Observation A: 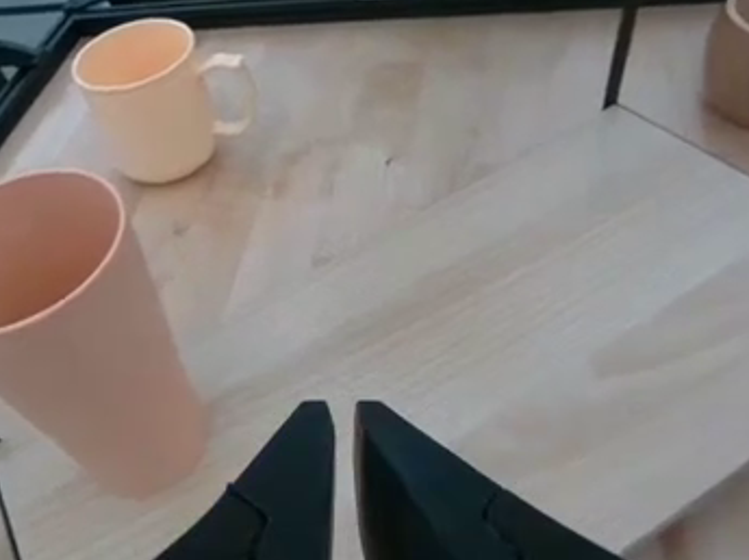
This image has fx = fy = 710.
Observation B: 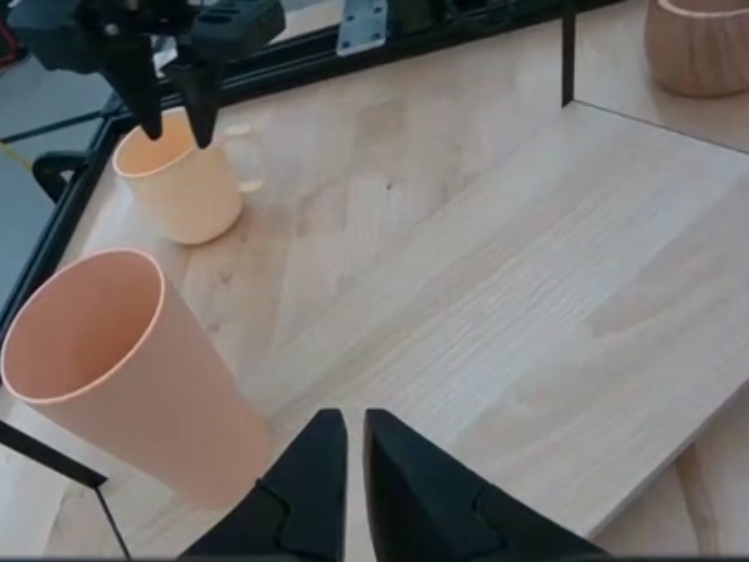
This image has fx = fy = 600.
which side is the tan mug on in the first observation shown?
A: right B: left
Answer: B: left
